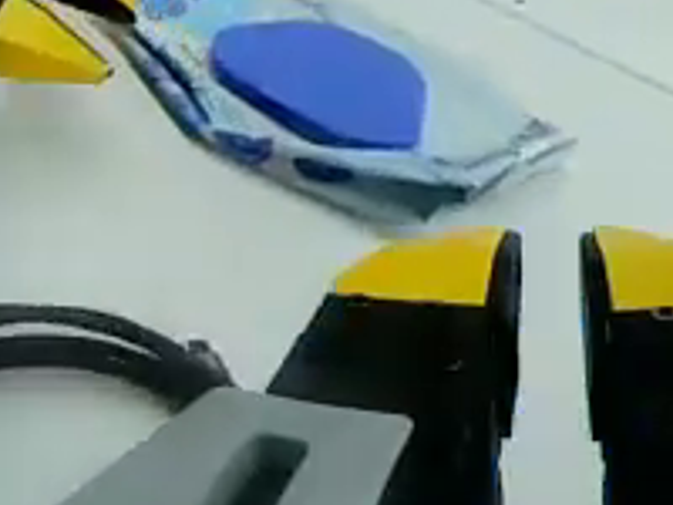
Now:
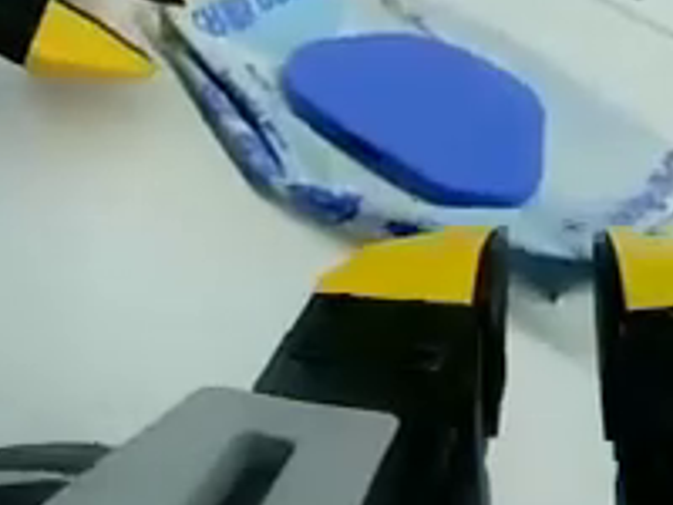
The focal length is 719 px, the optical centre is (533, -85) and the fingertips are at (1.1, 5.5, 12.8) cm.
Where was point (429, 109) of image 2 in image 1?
[329, 78]
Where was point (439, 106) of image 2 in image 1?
[338, 76]
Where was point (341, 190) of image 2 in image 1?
[257, 135]
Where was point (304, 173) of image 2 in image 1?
[226, 123]
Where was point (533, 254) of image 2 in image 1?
[408, 181]
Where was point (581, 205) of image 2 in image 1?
[452, 150]
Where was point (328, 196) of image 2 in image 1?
[246, 141]
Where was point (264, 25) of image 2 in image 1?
[194, 12]
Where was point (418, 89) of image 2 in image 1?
[321, 63]
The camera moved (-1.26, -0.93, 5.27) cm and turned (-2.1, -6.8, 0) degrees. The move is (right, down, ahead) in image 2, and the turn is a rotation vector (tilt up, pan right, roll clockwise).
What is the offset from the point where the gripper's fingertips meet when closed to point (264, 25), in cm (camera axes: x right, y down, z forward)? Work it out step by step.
Match in image 1: (194, 12)
Lens distortion: too large to triangulate
Depth ≈ 29.1 cm
Right of the camera ≈ -11.6 cm
Down from the camera ≈ 4.7 cm
From the fingertips = (right, down, depth) - fingertips = (-11.6, 4.7, 29.1) - (1.1, 5.5, 12.8) = (-12.7, -0.8, 16.3) cm
If I closed now, would that point be between the fingertips? no
